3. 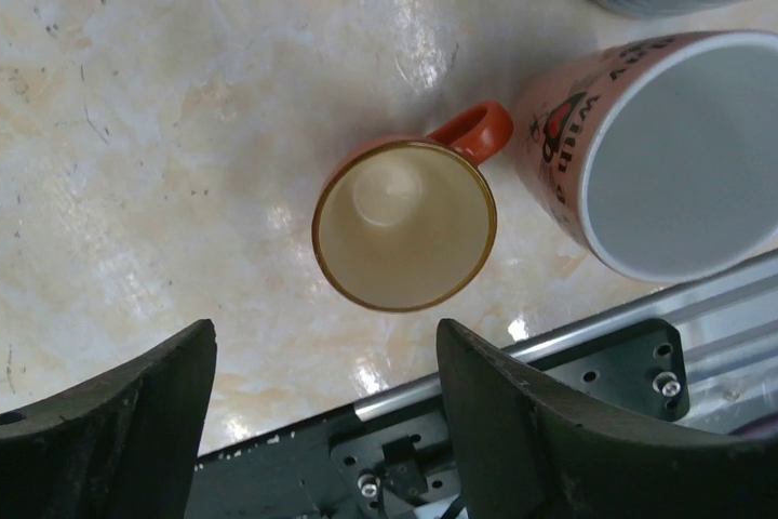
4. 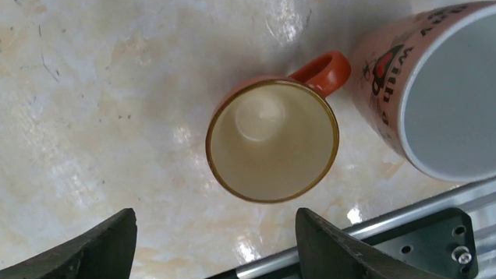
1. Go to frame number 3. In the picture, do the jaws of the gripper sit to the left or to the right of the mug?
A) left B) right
A
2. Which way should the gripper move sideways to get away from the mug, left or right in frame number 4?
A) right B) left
B
